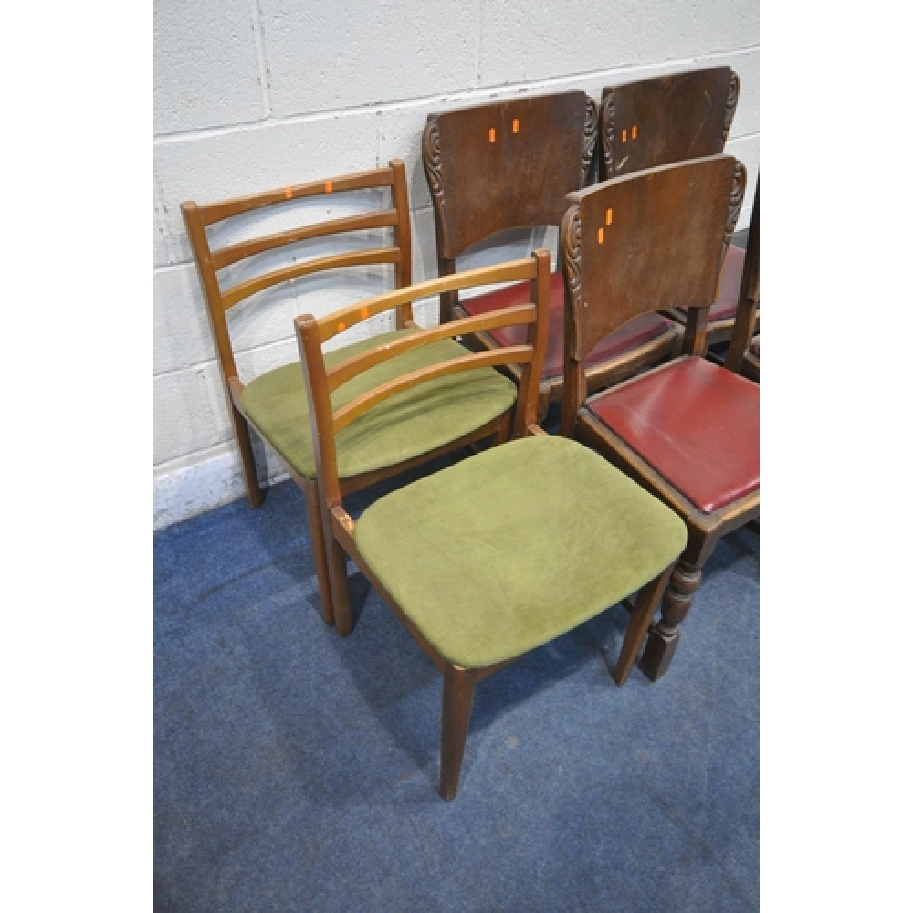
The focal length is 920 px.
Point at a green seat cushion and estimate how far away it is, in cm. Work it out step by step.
Position in the image: (515, 546)
Edges: (373, 572), (680, 521)
Size in the image = sqrt((680 - 373)^2 + (572 - 521)^2) = 311 px
Physical size ≈ 45.8 cm
Depth = focal length * physical size / size in the image = 920 * 45.8 / 311 = 135.5 cm
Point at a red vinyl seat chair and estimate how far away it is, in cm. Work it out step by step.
Position in the image: (682, 393)
Edges: (645, 170), (667, 667)
Size in the image = sqrt((667 - 645)^2 + (667 - 170)^2) = 497 px
Physical size ≈ 83.7 cm
Depth = focal length * physical size / size in the image = 920 * 83.7 / 497 = 154.9 cm
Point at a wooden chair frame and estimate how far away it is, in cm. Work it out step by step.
Position in the image: (346, 415)
Edges: (428, 283), (444, 798)
Size in the image = sqrt((444 - 428)^2 + (798 - 283)^2) = 515 px
Physical size ≈ 78.9 cm
Depth = focal length * physical size / size in the image = 920 * 78.9 / 515 = 140.9 cm
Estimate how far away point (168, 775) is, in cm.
154.2
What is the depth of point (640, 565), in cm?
133.4
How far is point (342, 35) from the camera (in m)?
1.55
